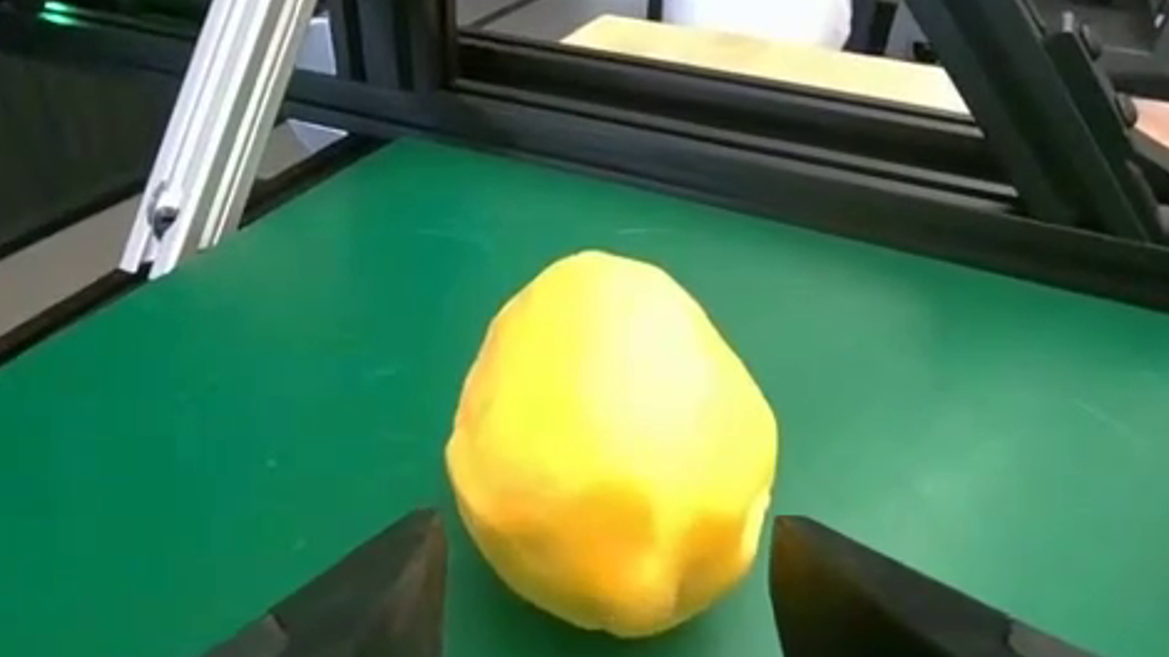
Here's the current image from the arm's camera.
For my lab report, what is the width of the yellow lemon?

about 48mm

